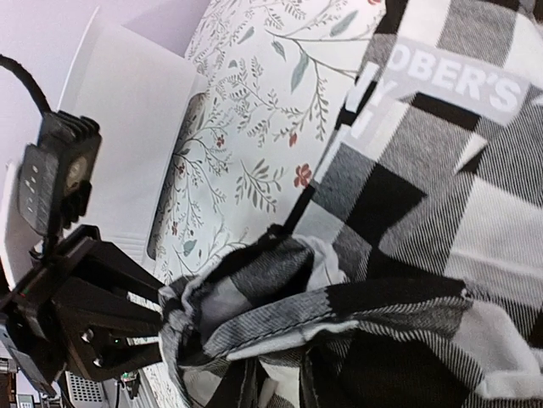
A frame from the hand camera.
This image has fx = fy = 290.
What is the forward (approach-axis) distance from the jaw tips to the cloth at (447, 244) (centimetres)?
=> For the fingertips to be even with the cloth at (447, 244), the arm must advance 1.4 cm.
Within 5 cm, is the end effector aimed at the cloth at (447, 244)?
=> No.
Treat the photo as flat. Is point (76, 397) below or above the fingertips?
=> Point (76, 397) appears below the fingertips in the photo.
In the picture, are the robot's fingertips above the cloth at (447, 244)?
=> No.
